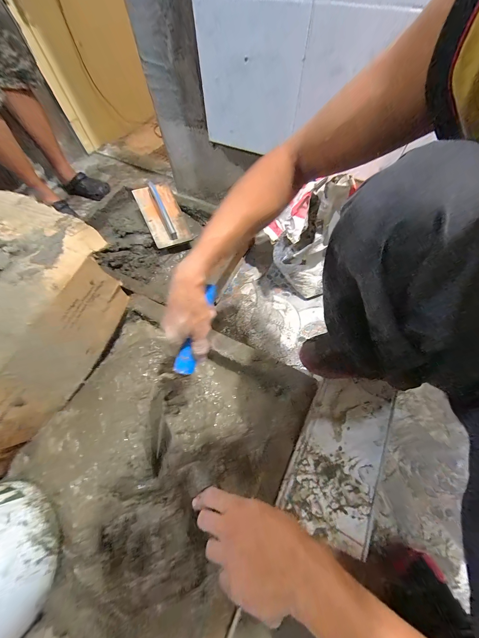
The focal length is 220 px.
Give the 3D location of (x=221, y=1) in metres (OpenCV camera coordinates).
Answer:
(-0.040, -0.717, 0.497)

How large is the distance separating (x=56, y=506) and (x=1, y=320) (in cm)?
37.7

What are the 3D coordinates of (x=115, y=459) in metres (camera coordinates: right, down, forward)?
(-0.258, 0.293, 0.457)

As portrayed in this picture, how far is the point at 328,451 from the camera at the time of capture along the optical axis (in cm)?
44.2

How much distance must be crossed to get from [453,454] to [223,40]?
120.5 cm

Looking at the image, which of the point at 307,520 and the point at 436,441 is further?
the point at 436,441

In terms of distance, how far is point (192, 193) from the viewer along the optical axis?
1.009 meters

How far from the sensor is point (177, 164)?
879 millimetres

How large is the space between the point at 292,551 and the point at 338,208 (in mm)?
609

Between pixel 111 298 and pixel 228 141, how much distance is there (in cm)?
63.2

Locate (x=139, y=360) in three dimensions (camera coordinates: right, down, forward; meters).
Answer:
(-0.264, 0.111, 0.581)

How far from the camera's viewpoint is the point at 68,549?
0.414 meters

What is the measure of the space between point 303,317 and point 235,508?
0.591 m

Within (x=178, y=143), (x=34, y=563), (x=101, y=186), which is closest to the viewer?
(x=34, y=563)

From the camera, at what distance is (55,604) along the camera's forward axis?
380 millimetres

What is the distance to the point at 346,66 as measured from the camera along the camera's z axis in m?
0.533

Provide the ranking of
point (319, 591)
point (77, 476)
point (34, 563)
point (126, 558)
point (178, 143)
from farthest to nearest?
point (178, 143), point (77, 476), point (126, 558), point (34, 563), point (319, 591)

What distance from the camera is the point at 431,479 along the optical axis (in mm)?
558

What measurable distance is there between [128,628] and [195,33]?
1263mm

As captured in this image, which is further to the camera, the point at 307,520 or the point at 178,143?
the point at 178,143

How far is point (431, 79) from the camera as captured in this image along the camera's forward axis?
18.0 cm

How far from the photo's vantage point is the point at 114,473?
44.6 centimetres

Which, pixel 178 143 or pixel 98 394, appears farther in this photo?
pixel 178 143
